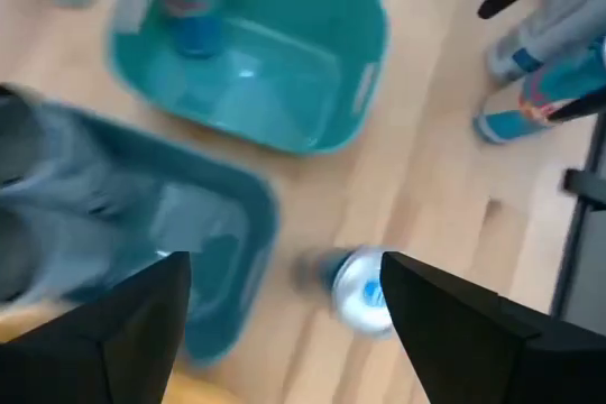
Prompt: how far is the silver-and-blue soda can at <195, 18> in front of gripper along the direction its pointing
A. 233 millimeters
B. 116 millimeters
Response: A

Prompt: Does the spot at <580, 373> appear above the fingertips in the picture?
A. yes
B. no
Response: B

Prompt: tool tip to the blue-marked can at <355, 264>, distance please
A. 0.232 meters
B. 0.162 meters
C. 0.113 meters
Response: C

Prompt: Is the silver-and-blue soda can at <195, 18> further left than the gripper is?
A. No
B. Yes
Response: B

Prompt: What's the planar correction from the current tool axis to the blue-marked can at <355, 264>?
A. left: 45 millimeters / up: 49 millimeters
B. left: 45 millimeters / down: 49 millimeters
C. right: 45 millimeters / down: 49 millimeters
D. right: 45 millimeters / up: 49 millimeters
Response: C

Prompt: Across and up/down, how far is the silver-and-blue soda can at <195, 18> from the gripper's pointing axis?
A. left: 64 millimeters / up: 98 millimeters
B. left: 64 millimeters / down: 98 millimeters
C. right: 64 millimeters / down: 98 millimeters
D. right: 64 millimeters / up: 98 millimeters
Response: A

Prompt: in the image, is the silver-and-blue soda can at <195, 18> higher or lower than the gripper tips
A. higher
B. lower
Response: A

